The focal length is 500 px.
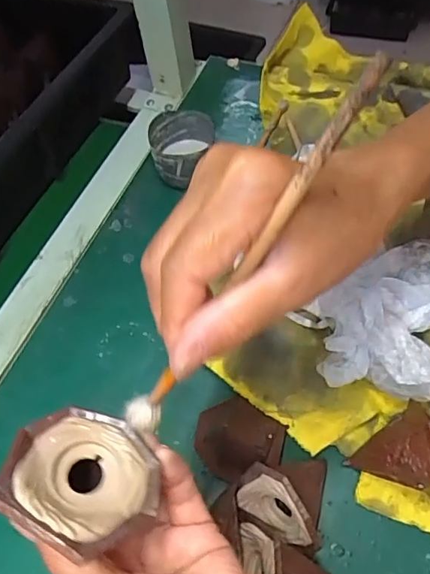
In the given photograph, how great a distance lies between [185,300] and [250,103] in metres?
0.467

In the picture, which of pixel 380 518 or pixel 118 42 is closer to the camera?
pixel 380 518

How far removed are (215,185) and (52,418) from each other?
5.00 inches

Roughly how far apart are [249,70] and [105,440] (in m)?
0.538

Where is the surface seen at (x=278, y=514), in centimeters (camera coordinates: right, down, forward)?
(4.2, 15.2, 33.1)

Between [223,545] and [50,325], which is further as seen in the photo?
[50,325]

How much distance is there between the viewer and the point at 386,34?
195.8 cm

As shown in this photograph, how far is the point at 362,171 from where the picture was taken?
0.213 meters

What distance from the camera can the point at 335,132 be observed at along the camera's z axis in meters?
0.164

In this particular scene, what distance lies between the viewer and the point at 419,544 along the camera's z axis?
33.2 cm

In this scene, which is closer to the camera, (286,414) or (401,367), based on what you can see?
(401,367)

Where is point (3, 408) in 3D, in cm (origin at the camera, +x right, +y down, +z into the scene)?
(-17.7, 10.1, 41.3)

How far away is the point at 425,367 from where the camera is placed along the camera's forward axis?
0.328 metres

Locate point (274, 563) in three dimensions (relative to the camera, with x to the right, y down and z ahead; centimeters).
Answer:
(3.5, 16.2, 28.8)

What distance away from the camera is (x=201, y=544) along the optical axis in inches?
9.21

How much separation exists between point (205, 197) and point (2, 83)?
0.562m

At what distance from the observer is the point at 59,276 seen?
0.480 meters

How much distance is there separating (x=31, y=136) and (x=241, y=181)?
0.418m

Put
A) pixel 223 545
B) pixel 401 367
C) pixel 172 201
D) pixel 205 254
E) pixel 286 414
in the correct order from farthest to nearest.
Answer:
pixel 172 201, pixel 286 414, pixel 401 367, pixel 223 545, pixel 205 254

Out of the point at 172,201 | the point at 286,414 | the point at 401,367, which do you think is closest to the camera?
the point at 401,367

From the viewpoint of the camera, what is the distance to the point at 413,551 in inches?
13.04

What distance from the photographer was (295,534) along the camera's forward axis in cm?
32.4

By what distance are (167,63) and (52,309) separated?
317 mm
